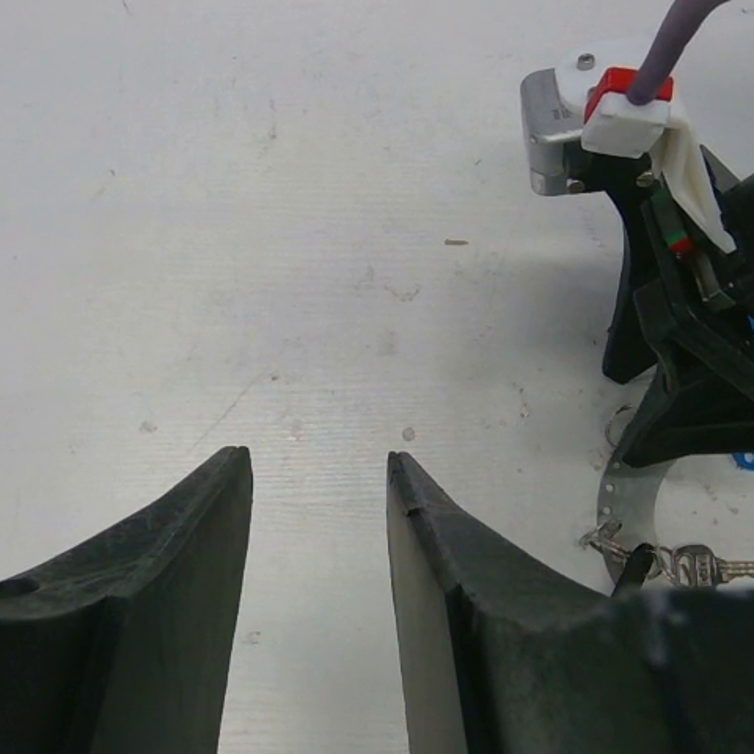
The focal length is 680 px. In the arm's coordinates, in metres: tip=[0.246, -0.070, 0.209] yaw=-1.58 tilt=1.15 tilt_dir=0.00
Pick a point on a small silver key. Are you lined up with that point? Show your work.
Small silver key: pixel (702, 569)
Spot straight below the gripper: (346, 523)
Offset right in the picture ≈ 0.173 m
Offset up in the picture ≈ -0.022 m
Picture right, in the arm's axes = (cos(yaw), sin(yaw)) = (cos(-1.58), sin(-1.58)) = (-0.009, -1.000)
Picture up, in the arm's axes = (-sin(yaw), cos(yaw)) = (1.000, -0.009)
Move = offset right * picture right + offset up * picture up = 0.173 * (-0.009, -1.000) + (-0.022) * (1.000, -0.009) = (-0.024, -0.173) m
New position = tip + move = (0.246, -0.070) + (-0.024, -0.173) = (0.222, -0.243) m
Distance to move = sqrt((-0.024)^2 + (-0.173)^2) = 0.175 m
Lined up (within 0.02 m)? 0.175 >= 0.02, so no
